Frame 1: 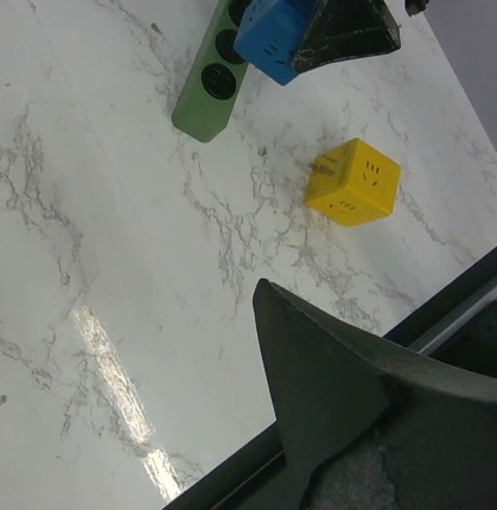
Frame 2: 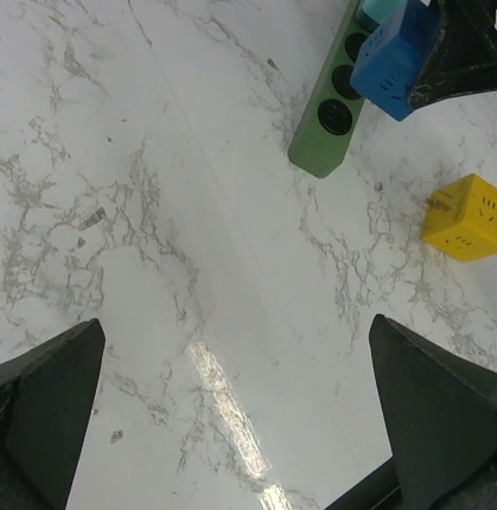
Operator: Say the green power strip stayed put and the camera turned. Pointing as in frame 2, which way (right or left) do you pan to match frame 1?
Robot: Right.
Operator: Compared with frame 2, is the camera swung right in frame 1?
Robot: Yes.
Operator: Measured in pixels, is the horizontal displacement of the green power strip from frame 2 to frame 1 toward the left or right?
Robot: Left.
